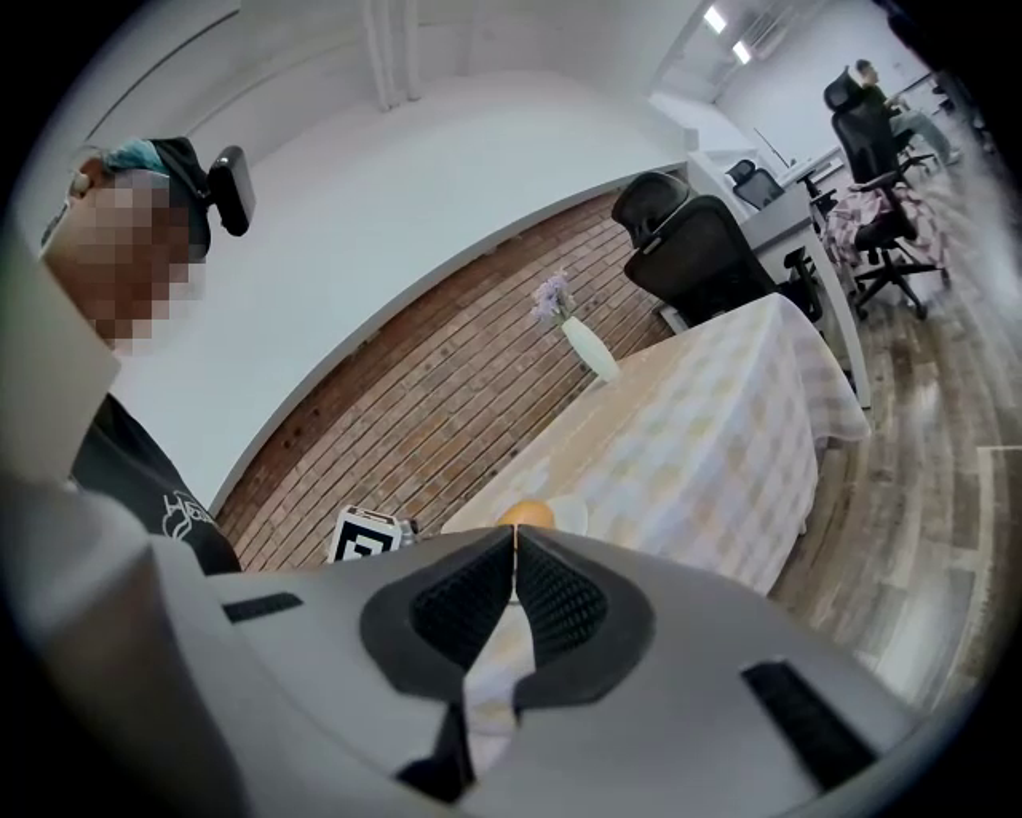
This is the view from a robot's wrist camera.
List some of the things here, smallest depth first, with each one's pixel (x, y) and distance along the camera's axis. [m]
1. orange fruit: [538, 513]; 0.264 m
2. white plate: [570, 512]; 0.292 m
3. purple flower: [553, 299]; 0.627 m
4. black office chair: [698, 261]; 0.638 m
5. white vase: [593, 352]; 0.656 m

